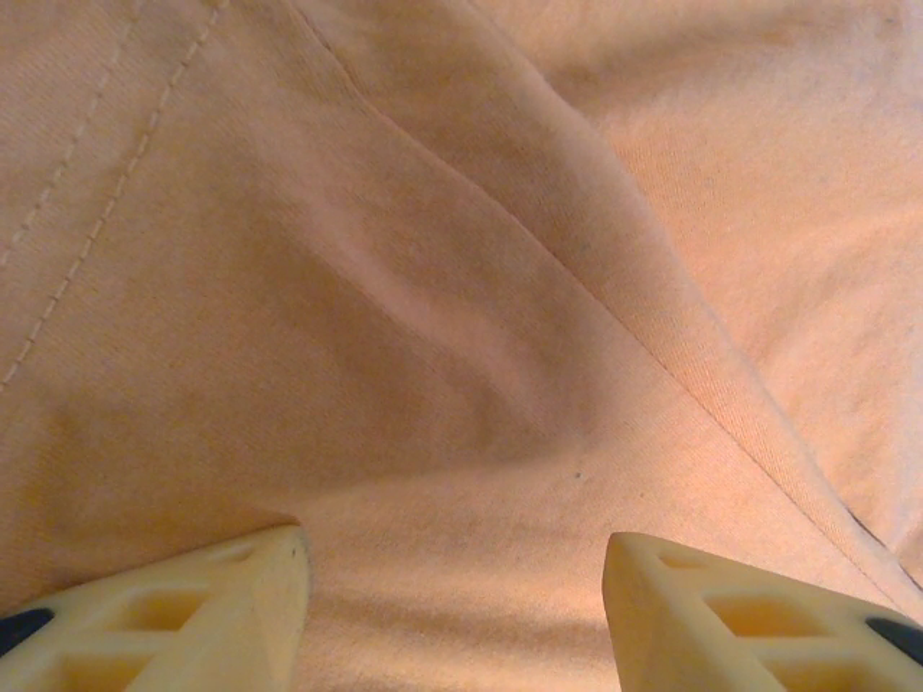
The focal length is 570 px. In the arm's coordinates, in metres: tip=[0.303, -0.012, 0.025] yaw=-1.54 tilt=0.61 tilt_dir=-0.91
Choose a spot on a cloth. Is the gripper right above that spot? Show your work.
Cloth: at (456, 287)
Spot straight below the gripper: (427, 533)
Error right in the image ≈ 0.007 m
Error up in the image ≈ 0.045 m
Image right, in the arm's axes = (cos(yaw), sin(yaw)) = (cos(-1.54), sin(-1.54)) = (0.031, -1.000)
Image up, in the arm's axes = (-sin(yaw), cos(yaw)) = (1.000, 0.031)
Move = error right * image right + error up * image up = 0.007 * (0.031, -1.000) + 0.045 * (1.000, 0.031) = (0.045, -0.006) m
Target = tip + move = (0.303, -0.012) + (0.045, -0.006) = (0.348, -0.018) m
Distance to move = sqrt(0.045^2 + (-0.006)^2) = 0.045 m
Lined up (within 0.02 m)? 0.045 >= 0.02, so no
